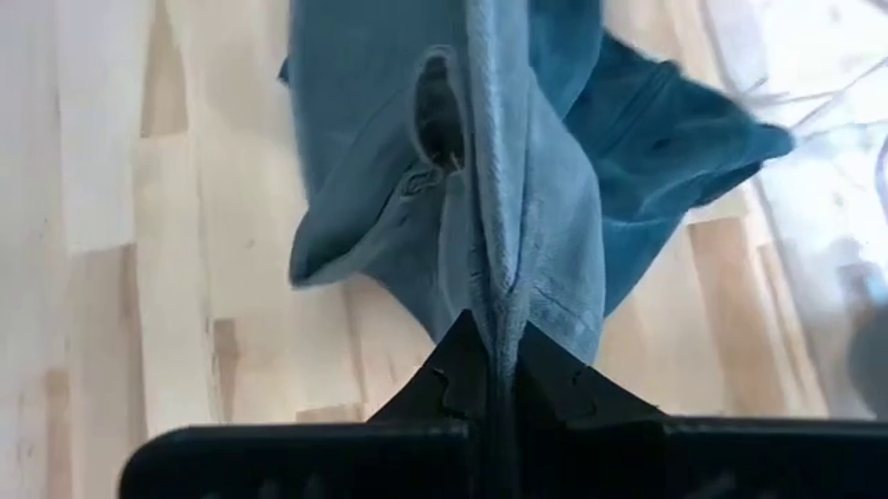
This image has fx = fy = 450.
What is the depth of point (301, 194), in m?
0.29
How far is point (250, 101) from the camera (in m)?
0.31
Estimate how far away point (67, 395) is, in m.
0.27
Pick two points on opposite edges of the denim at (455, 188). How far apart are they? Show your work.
Physical size ≈ 26.3 cm
Opposite edges: (307, 188), (730, 188)
Size in the image = 730 − 307 = 423 px
